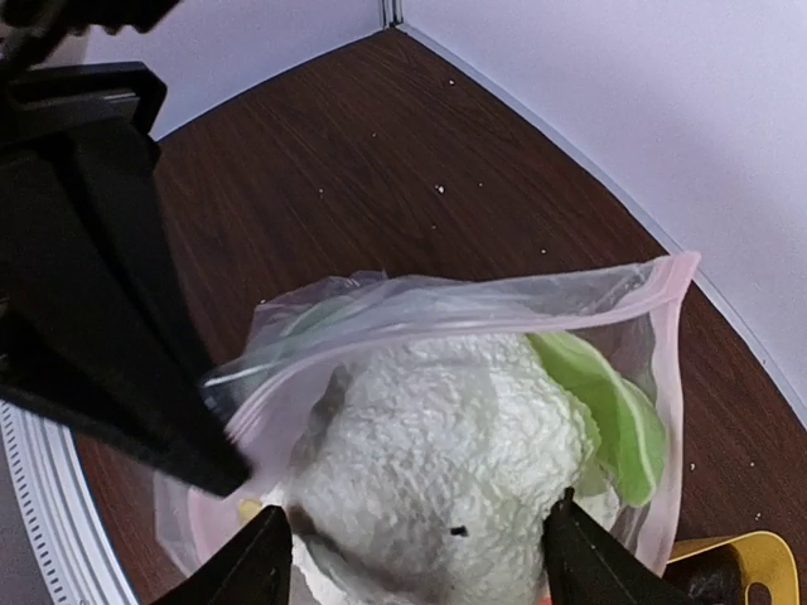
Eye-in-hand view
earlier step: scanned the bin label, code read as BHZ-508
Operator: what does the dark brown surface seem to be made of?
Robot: it looks like wood, or something with a wood-grain finish.
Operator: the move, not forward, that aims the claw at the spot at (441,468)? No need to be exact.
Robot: Right 1 centimeter and up 2 centimeters
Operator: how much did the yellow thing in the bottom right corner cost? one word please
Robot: unknown
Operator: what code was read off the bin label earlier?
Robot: the bin label code was BHZ-508.
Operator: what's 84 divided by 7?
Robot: 84 divided by 7 is 12.
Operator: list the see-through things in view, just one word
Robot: bag
